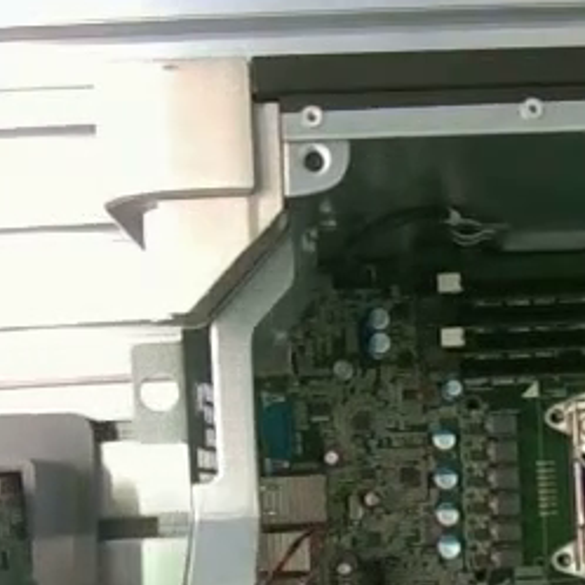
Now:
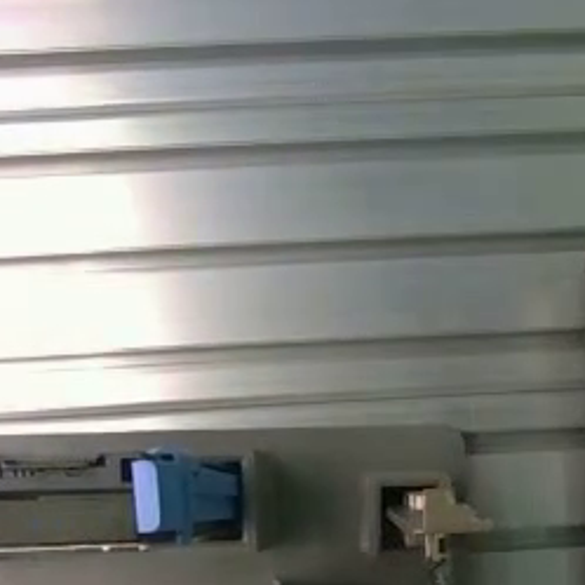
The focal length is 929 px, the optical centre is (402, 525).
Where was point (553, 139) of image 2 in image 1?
hidden
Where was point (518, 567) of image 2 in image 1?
[148, 554]
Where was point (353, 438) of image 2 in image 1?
out of view
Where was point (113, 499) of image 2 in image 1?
out of view
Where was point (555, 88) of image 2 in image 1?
hidden
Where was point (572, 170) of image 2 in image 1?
hidden
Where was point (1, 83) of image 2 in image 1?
out of view
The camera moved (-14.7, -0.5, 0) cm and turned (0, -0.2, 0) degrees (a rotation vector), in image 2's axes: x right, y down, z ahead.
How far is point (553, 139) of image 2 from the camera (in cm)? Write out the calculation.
In image 1: hidden, so can't triangulate
Estimated depth ≈ 36.6 cm
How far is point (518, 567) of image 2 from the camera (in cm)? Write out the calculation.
In image 1: (148, 554)
Lens distortion: small
Without the rotation = (148, 554) rotated by (0, 0.2, 0) degrees = (151, 554)
Disparity in x = 151 − 518 = -367 px
Pixels from centre = 151 − 402 = -251 px
Depth = (focal length × move right − pixels from centre × move ahead) ÷ disparity = (929 × (-14.7) − (-251) × 0) ÷ (-367) = (-13656.3 − 0) ÷ (-367) = -13656.3 ÷ (-367) = 37.2 cm
